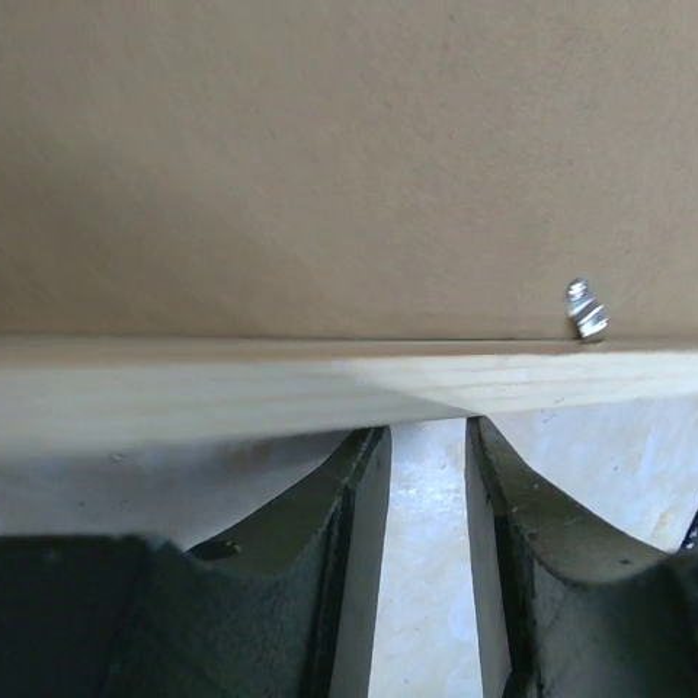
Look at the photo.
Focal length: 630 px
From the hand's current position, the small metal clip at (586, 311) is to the right.
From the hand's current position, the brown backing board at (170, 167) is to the left.
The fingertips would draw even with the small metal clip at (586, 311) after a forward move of 1.8 in.
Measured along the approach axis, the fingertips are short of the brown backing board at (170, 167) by 0.4 in.
